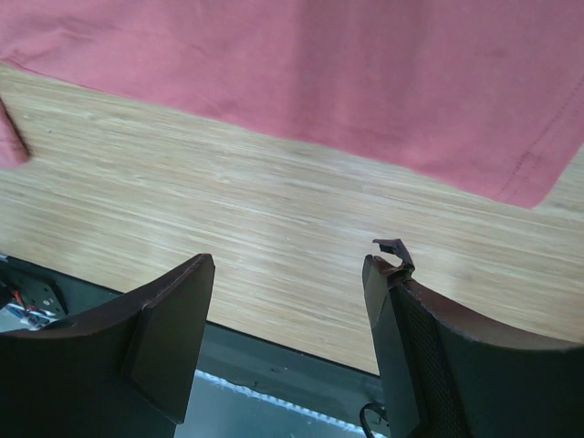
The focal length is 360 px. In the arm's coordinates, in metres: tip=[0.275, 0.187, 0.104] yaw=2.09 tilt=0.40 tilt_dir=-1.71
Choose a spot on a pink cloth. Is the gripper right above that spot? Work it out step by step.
Pink cloth: at (461, 91)
Going straight down, the gripper lands at: (336, 164)
Offset right in the image ~ 0.058 m
Offset up in the image ~ 0.052 m
Image right, in the arm's axes = (cos(yaw), sin(yaw)) = (cos(2.09), sin(2.09)) = (-0.496, 0.868)
Image up, in the arm's axes = (-sin(yaw), cos(yaw)) = (-0.868, -0.496)
Move = offset right * image right + offset up * image up = 0.058 * (-0.496, 0.868) + 0.052 * (-0.868, -0.496) = (-0.074, 0.025) m
Target = tip + move = (0.275, 0.187) + (-0.074, 0.025) = (0.201, 0.212) m
Length of the move = sqrt((-0.074)**2 + 0.025**2) = 0.078 m
Lined up (within 0.02 m)? 0.078 >= 0.02, so no
